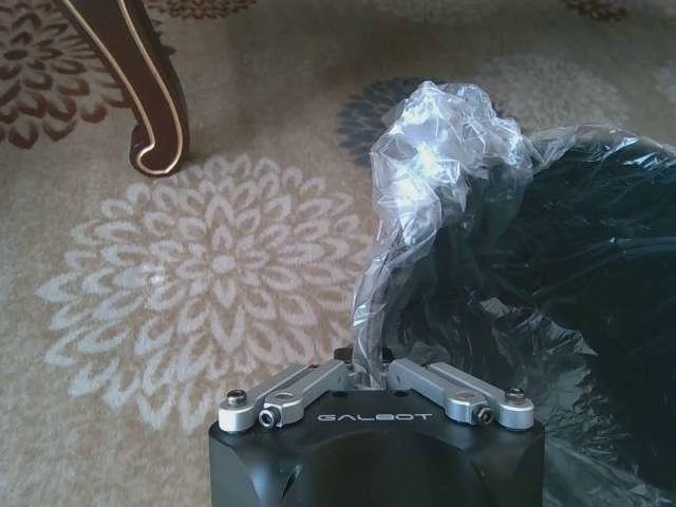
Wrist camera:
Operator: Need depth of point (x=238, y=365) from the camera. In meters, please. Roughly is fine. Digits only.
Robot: 0.50
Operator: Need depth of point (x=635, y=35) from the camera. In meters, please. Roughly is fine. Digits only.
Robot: 1.13
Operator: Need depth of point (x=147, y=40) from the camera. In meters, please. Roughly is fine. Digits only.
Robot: 0.51
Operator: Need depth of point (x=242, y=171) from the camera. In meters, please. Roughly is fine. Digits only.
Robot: 0.69
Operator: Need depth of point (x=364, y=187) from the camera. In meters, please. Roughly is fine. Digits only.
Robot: 0.69
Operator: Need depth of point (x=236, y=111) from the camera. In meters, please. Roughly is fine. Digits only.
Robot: 0.78
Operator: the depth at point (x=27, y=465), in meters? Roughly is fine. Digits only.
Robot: 0.42
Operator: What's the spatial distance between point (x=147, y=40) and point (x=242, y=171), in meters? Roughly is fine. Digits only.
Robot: 0.23
